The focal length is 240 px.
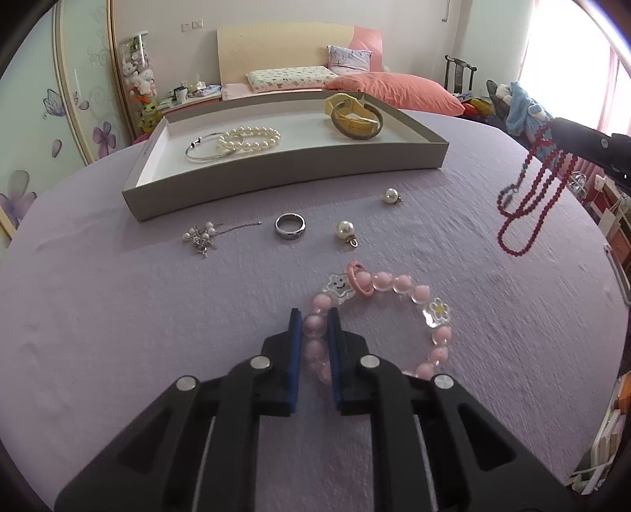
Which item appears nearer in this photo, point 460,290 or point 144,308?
point 144,308

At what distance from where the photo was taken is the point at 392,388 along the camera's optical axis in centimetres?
6.3

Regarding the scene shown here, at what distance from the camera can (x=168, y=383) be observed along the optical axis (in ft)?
0.33

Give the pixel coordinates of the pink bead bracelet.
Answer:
(379,315)

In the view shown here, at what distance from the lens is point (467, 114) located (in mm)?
1588

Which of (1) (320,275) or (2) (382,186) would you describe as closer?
(1) (320,275)

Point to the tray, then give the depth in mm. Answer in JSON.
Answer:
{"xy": [284, 179], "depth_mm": 199}

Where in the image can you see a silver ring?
(290, 227)

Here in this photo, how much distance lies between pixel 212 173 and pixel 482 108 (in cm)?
238.6

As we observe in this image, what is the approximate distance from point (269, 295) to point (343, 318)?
0.04 meters

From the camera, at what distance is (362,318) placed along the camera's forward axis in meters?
0.13

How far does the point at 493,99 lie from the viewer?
1.26 m

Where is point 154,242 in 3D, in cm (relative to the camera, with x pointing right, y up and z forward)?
(-12.6, 1.1, 16.1)

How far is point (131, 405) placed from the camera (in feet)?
0.29

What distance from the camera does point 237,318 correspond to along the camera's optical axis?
0.13m

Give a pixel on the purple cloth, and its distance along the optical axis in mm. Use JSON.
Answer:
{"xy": [118, 315], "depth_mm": 121}

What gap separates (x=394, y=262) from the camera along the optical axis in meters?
0.16

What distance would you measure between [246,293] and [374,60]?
248.7cm

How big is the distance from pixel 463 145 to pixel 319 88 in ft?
5.14

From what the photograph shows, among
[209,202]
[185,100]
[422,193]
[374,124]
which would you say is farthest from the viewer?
[185,100]

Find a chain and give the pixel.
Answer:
(203, 236)

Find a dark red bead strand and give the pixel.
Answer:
(529,205)

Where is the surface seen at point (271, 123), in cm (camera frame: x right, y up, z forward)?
(-6.0, 18.6, 29.6)
